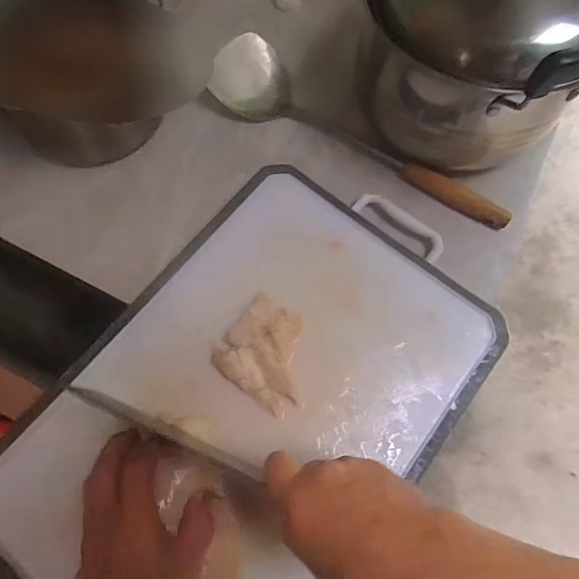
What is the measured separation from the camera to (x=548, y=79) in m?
0.318

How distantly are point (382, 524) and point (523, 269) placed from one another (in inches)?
46.80

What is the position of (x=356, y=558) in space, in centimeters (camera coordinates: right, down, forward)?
(3.6, 14.6, 24.3)

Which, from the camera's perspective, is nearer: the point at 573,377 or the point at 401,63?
the point at 401,63

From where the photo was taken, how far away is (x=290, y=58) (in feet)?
1.886

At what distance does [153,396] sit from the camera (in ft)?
1.280

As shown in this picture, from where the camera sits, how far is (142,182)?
0.498 meters

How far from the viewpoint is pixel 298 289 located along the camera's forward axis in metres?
0.431

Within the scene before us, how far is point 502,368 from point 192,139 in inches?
38.59

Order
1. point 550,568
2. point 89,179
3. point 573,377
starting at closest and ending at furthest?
point 550,568 < point 89,179 < point 573,377

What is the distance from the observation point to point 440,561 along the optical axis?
234 millimetres

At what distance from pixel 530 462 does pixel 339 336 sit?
950mm

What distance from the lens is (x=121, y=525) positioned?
0.293 m

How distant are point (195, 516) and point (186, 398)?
99 millimetres

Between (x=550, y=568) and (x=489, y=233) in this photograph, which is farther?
(x=489, y=233)

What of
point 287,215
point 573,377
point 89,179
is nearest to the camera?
point 287,215

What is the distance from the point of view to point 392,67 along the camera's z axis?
1.444 ft

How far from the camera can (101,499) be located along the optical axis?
30.8 cm

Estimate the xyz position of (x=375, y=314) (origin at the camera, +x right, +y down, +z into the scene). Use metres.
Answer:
(0.084, 0.024, 0.438)

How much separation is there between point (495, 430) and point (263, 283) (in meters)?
0.933

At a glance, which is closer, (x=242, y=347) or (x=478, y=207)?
(x=242, y=347)

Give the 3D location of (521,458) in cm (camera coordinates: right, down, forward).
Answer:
(57.0, 41.6, 110.0)

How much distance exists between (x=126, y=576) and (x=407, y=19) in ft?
1.558
